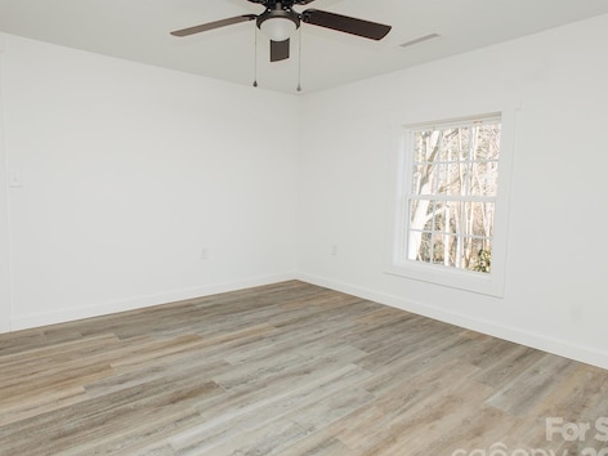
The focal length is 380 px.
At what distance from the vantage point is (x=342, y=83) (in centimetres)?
430

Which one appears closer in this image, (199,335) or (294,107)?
(199,335)

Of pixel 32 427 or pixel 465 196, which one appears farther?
pixel 465 196

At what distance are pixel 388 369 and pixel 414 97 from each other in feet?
8.32

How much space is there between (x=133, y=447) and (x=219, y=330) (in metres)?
1.48

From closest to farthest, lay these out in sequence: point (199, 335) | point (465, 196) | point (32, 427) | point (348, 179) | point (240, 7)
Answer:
point (32, 427) → point (240, 7) → point (199, 335) → point (465, 196) → point (348, 179)

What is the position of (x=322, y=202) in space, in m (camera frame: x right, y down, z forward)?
(0.21, -0.32, 4.76)

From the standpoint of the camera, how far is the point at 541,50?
301 centimetres

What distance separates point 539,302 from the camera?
314 cm

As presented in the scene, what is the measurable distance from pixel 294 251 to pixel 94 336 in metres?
2.74

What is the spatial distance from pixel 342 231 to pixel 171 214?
1953mm

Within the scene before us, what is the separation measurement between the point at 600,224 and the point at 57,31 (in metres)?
4.21

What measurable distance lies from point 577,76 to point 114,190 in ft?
12.6

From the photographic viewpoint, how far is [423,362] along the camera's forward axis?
2.80 m

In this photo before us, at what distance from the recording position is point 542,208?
3.08 meters

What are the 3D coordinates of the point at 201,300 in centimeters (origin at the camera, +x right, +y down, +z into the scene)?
(-111, 78, 400)

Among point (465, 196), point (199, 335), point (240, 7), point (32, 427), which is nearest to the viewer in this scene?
point (32, 427)

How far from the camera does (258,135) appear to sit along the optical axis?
4.57 m

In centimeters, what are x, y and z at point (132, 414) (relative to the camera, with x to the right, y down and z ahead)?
(-93, 100, 198)

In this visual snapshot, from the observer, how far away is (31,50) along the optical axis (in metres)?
2.88

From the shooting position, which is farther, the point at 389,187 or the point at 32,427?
the point at 389,187

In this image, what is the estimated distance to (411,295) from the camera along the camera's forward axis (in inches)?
155

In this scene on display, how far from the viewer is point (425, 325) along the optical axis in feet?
11.7
